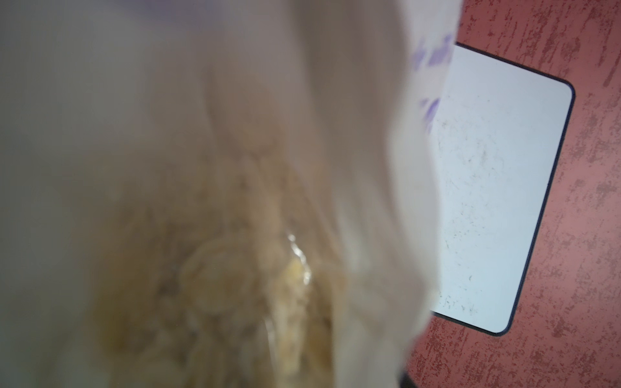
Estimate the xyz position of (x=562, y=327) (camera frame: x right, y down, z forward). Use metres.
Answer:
(0.537, 0.269, 0.456)

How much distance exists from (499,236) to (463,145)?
154 millimetres

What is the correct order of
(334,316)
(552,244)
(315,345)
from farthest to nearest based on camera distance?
(552,244)
(334,316)
(315,345)

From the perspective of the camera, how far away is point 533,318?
1.537 ft

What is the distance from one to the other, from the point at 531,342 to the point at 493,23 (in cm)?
65.4

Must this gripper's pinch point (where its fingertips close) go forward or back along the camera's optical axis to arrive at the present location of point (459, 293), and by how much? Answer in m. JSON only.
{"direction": "forward", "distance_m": 0.265}

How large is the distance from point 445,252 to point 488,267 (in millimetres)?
77

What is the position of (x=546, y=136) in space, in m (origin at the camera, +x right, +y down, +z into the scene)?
(0.400, -0.082, 0.362)

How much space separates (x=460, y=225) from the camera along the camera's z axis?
36.1cm

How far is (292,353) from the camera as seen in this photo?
0.07m

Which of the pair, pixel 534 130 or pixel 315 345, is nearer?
pixel 315 345

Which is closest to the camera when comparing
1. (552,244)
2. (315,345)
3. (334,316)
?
(315,345)

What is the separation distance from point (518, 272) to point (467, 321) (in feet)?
0.38

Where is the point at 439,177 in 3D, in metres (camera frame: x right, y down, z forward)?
(0.220, -0.018, 0.361)

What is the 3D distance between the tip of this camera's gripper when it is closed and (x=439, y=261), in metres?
0.34

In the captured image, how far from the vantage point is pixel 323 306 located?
9.0cm

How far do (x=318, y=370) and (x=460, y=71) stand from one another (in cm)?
46.1

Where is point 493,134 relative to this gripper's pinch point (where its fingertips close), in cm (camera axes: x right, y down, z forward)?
(31.3, -13.8, 26.9)

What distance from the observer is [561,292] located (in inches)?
17.67

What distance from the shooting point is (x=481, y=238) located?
362 millimetres

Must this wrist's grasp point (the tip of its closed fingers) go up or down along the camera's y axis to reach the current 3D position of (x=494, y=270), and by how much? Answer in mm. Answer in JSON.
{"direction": "down", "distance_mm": 74}

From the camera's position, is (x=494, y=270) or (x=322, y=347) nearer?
(x=322, y=347)

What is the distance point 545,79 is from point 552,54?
132mm

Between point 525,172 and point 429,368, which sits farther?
point 429,368

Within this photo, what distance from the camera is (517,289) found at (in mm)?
362

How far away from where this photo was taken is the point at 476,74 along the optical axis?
0.37m

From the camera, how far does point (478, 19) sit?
0.48 metres
